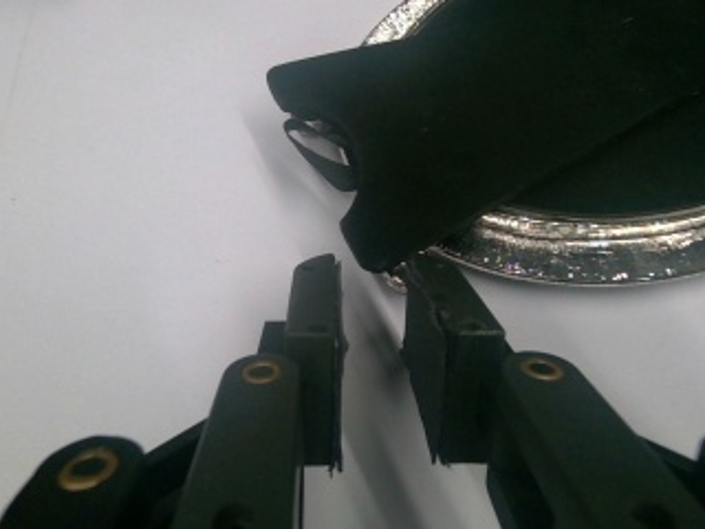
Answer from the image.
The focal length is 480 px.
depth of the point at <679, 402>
That's 0.112m.
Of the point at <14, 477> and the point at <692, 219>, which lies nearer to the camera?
The point at <14, 477> is nearer the lens.
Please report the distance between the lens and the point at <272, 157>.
0.141m from the camera.
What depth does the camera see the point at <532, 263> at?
0.124m or so.
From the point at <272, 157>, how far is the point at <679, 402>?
Best guess: 0.121m.
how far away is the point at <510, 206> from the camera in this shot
Roughly 0.125m.
